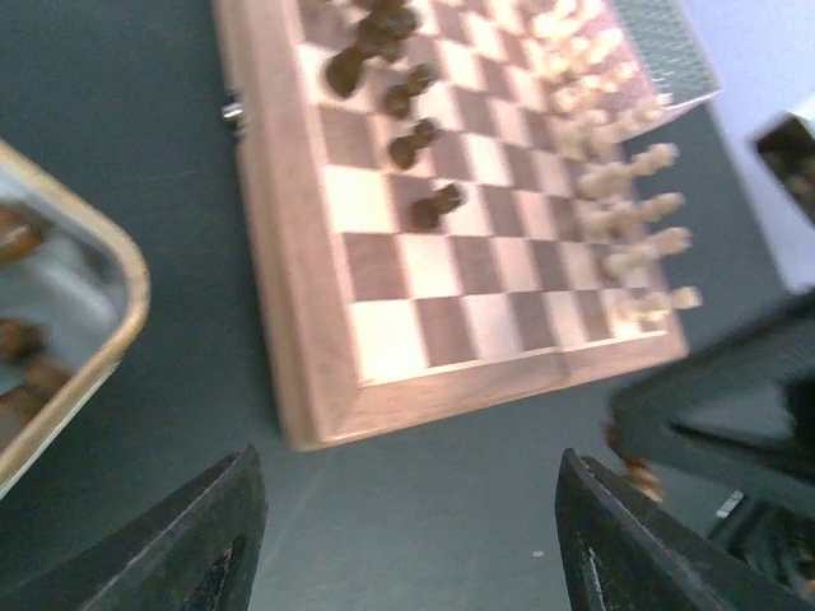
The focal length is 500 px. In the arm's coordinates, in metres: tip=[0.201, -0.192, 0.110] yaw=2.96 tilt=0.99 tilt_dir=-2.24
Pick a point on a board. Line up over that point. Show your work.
Board: pixel (400, 327)
Going straight down, the gripper lands at: (240, 492)
Error right in the picture ≈ 0.051 m
Error up in the picture ≈ 0.065 m
Picture right, in the arm's axes = (cos(yaw), sin(yaw)) = (cos(2.96), sin(2.96)) = (-0.984, 0.181)
Picture up, in the arm's axes = (-sin(yaw), cos(yaw)) = (-0.181, -0.984)
Move = error right × picture right + error up × picture up = 0.051 × (-0.984, 0.181) + 0.065 × (-0.181, -0.984) = (-0.062, -0.055) m
New position = tip + move = (0.201, -0.192) + (-0.062, -0.055) = (0.139, -0.247) m
Distance to move = √((-0.062)² + (-0.055)²) = 0.083 m
Lined up before moving (within 0.02 m)? 0.083 ≥ 0.02, so no
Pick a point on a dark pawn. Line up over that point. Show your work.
Dark pawn: pixel (403, 149)
Going straight down, the gripper lands at: (240, 492)
Error right in the picture ≈ 0.044 m
Error up in the picture ≈ 0.146 m
Picture right, in the arm's axes = (cos(yaw), sin(yaw)) = (cos(2.96), sin(2.96)) = (-0.984, 0.181)
Picture up, in the arm's axes = (-sin(yaw), cos(yaw)) = (-0.181, -0.984)
Move = error right × picture right + error up × picture up = 0.044 × (-0.984, 0.181) + 0.146 × (-0.181, -0.984) = (-0.070, -0.136) m
New position = tip + move = (0.201, -0.192) + (-0.070, -0.136) = (0.131, -0.328) m
Distance to move = √((-0.070)² + (-0.136)²) = 0.153 m
Lined up before moving (within 0.02 m)? 0.153 ≥ 0.02, so no
